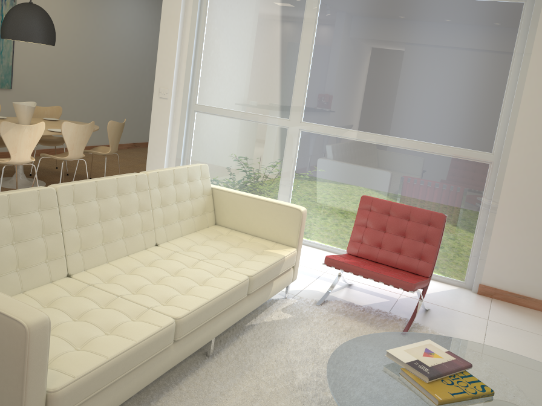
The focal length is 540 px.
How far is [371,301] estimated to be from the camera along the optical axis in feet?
14.5

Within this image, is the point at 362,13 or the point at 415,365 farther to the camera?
the point at 362,13

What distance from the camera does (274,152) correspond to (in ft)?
18.7

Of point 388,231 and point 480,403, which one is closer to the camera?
point 480,403

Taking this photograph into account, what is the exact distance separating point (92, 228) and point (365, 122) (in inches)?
120

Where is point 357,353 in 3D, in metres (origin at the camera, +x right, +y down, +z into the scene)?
(0.42, 0.73, 2.65)

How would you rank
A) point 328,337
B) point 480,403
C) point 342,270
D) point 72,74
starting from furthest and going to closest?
point 72,74, point 342,270, point 328,337, point 480,403

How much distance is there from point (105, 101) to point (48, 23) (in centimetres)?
341

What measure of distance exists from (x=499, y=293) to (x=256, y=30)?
3.50 meters

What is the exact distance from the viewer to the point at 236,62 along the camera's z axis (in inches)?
225

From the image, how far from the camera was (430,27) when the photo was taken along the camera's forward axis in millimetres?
4847

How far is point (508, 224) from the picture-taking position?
188 inches

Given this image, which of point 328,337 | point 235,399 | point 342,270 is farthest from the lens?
point 342,270

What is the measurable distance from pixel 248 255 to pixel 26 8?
4.27m

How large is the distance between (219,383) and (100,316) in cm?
79

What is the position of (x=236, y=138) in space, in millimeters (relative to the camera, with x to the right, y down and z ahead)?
(-383, -710, 5859)

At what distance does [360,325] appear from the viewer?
154 inches

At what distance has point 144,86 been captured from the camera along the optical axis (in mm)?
10305

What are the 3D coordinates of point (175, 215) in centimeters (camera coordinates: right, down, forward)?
(-68, 9, 383)

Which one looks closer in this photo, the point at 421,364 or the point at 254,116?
the point at 421,364

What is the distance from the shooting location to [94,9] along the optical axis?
8.69m

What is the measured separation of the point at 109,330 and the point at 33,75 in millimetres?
6638

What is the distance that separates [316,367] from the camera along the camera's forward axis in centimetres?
325
